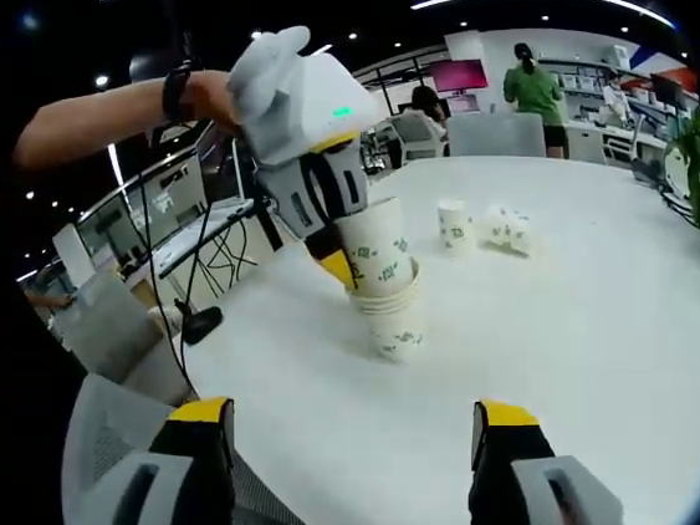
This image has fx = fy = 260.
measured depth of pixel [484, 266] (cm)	36
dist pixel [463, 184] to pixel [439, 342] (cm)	58
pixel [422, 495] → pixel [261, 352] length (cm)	28
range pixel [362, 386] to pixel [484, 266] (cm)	25
